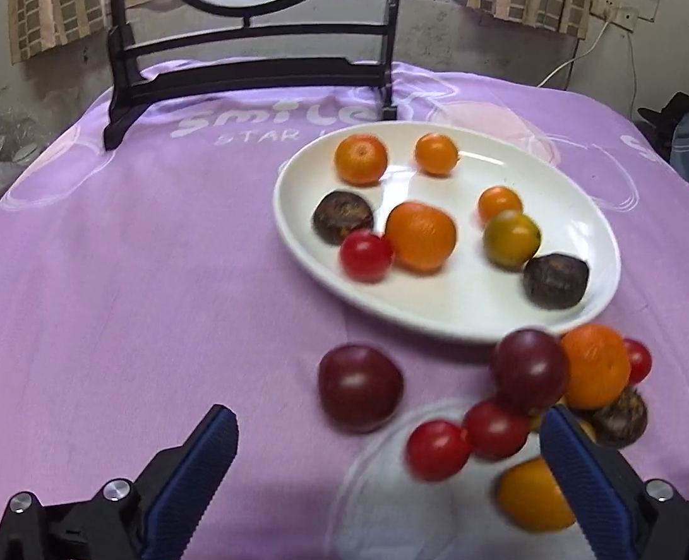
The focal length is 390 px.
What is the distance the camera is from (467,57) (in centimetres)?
95.2

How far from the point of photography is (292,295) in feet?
0.780

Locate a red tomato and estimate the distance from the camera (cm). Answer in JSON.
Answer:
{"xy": [365, 254], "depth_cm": 22.2}

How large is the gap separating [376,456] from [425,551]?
0.170 feet

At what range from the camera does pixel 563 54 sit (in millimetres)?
891

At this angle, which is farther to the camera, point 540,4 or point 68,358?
point 540,4

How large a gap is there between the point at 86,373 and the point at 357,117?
1.213ft

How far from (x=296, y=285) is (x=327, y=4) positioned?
3.129 feet

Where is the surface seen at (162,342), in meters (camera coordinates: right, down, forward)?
(-0.109, 0.035, 0.211)

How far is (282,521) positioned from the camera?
0.148m

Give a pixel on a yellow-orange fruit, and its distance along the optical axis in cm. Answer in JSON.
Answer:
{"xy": [532, 494], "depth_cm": 12.9}

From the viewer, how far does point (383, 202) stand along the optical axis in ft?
0.980

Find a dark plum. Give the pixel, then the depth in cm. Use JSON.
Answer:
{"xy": [359, 387], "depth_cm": 16.2}

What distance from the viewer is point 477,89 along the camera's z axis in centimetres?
48.9

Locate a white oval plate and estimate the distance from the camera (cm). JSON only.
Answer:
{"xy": [576, 204], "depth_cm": 28.5}

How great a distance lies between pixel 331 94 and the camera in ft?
1.512

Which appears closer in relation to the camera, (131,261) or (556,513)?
(556,513)

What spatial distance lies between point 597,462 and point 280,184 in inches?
9.51

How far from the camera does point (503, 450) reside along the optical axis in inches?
6.11

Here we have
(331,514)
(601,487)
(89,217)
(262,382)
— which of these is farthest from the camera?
(89,217)

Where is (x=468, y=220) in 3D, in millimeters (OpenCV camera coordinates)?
(96, -48, 289)
